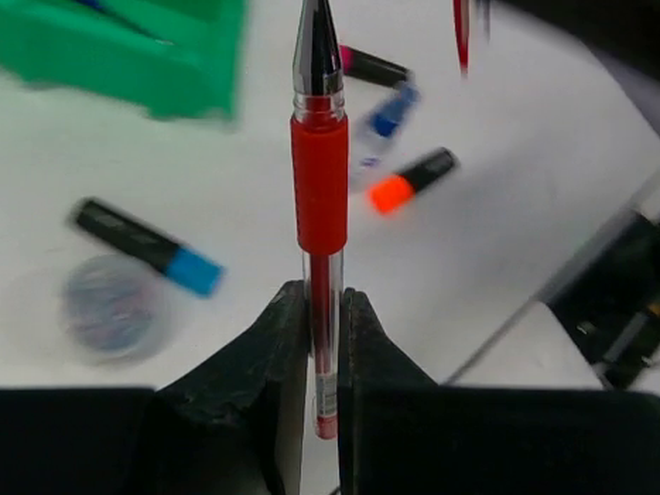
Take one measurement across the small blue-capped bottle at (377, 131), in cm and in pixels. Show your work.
Real size ≈ 2.7 cm
Edges: (361, 121), (393, 141)
Size in pixels = √((393 − 361)² + (141 − 121)²) = 38 px
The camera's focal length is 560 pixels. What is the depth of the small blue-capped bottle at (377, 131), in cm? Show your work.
Depth = focal length × real size / size in pixels = 560 × 2.7 / 38 = 39.8 cm
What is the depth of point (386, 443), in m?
0.032
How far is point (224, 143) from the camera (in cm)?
44.3
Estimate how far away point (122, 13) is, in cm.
44.1
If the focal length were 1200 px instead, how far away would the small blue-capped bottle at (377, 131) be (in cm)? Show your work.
Depth = focal length × real size / size in pixels = 1200 × 2.7 / 38 = 85.3 cm
